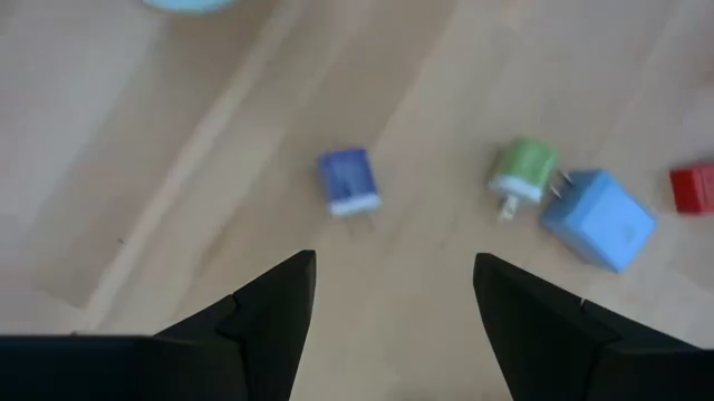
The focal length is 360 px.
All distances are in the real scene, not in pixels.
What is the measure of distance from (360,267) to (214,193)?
10.0 cm

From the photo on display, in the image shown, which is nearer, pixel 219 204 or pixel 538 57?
pixel 219 204

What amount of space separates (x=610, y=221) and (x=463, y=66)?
5.43 inches

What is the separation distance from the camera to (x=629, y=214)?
9.10 inches

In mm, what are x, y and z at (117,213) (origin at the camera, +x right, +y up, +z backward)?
(-140, -5, -207)

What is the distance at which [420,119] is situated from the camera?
9.26 inches

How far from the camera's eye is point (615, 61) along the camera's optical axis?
25.7cm

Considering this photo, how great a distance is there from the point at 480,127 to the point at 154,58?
0.206 m

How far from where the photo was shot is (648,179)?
263mm

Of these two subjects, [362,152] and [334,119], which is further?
[334,119]

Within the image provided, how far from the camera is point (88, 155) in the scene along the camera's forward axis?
20.4 centimetres

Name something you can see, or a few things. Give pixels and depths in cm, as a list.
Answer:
- small blue charger [348, 184]: 20.0 cm

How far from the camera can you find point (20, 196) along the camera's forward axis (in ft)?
0.652

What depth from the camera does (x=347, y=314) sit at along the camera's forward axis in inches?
9.03

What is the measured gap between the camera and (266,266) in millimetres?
221

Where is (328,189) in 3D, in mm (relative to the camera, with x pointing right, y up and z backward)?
(-18, 8, -201)

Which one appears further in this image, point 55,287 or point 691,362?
point 55,287

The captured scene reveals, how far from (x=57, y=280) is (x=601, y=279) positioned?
350mm
